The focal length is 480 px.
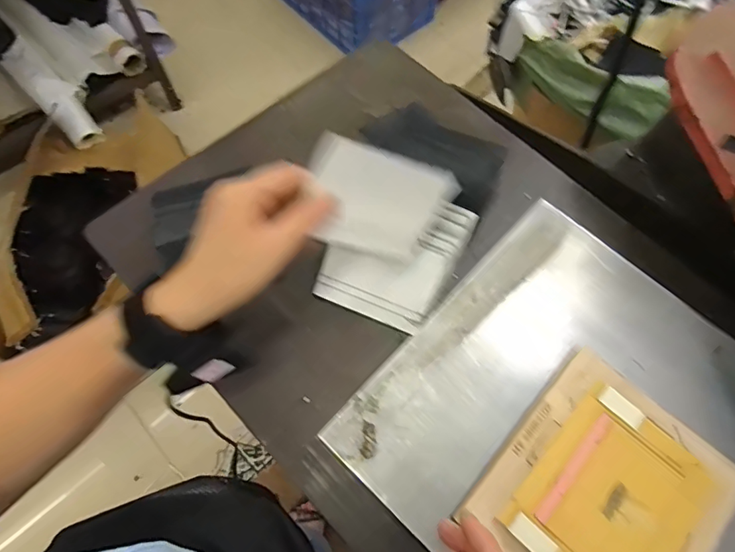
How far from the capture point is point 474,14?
6.762 ft

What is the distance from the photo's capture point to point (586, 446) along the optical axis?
0.366 metres

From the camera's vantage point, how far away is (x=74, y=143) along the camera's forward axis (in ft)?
4.721

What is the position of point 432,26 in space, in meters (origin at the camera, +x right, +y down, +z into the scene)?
(0.285, -1.089, 2.073)

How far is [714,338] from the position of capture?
17.13 inches

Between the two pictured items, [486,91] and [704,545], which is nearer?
[704,545]

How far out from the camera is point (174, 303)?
1.048ft

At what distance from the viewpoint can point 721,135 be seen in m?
0.403

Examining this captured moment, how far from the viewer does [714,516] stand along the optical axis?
0.349 metres

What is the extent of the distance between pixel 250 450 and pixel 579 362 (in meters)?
1.164

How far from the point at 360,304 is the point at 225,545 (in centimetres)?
22.6

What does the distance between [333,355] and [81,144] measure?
135.4 cm

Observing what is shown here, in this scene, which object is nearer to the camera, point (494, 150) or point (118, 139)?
point (494, 150)

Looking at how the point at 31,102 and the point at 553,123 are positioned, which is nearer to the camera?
the point at 553,123

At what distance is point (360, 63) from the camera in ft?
2.002

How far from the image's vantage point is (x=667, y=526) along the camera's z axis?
0.342m

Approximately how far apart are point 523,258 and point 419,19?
1.876 metres

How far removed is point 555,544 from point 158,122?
156.4 centimetres

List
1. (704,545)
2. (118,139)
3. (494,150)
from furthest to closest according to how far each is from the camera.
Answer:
1. (118,139)
2. (494,150)
3. (704,545)

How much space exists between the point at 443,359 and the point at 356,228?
0.462 feet

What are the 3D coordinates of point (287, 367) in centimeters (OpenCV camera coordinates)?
(-7.4, 8.5, 45.2)

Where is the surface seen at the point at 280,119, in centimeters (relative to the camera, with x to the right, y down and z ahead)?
(-10.4, -18.9, 58.3)

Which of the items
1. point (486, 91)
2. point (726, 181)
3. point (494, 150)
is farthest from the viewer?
point (486, 91)
